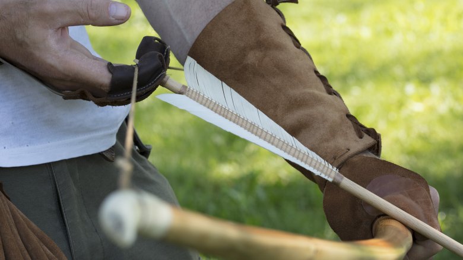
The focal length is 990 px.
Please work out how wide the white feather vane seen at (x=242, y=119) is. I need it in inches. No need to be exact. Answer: 1 inch
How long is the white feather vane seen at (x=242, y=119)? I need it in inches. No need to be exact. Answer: 6 inches
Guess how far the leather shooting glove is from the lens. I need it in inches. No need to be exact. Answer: 34 inches
